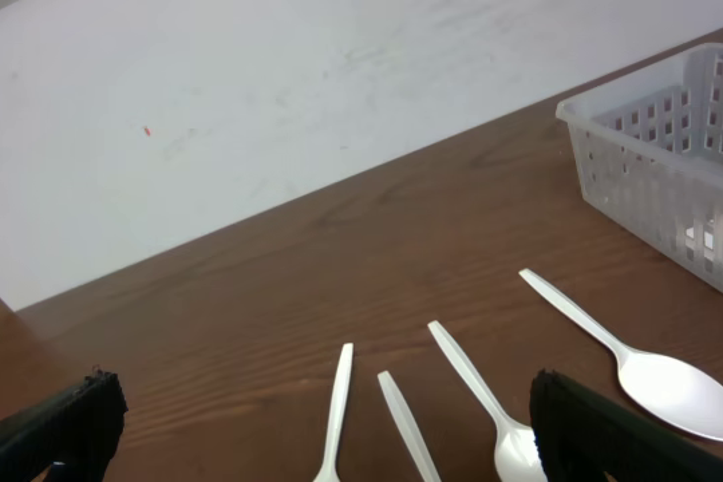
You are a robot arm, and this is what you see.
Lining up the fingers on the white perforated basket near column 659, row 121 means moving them 27.6cm right and 0.6cm up.
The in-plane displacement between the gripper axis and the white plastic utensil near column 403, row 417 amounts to 5.2cm right and 14.7cm down.
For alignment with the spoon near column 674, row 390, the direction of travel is right.
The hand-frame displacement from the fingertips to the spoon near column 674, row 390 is 18.0cm right, 9.2cm down and 9.3cm forward.
